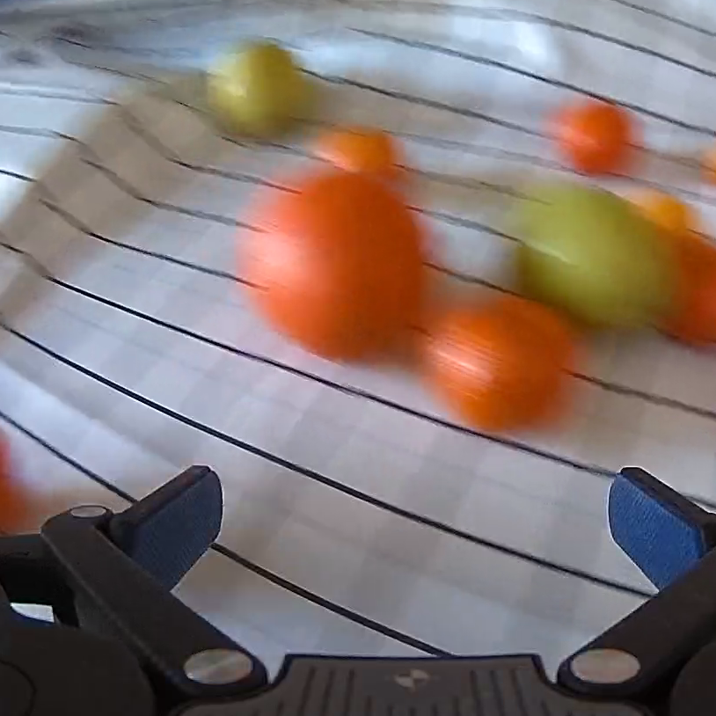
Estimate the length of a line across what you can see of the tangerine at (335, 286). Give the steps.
True size ≈ 6.9 cm
Edge pixels: (323, 171), (343, 359)
Apparent size = sqrt((343 - 323)^2 + (359 - 171)^2) = 189 px
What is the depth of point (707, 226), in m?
0.318
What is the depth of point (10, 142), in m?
0.370
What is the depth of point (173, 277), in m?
0.308
